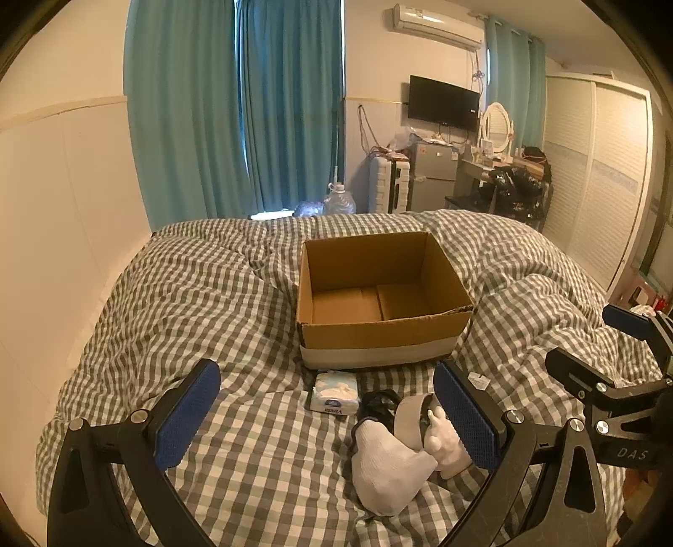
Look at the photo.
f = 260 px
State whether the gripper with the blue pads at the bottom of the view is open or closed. The gripper is open.
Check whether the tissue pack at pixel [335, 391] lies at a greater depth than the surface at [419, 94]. no
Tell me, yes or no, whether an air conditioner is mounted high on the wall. Yes, an air conditioner is mounted high on the wall.
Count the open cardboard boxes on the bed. There is one open cardboard box on the bed.
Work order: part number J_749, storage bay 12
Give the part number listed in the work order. J_749
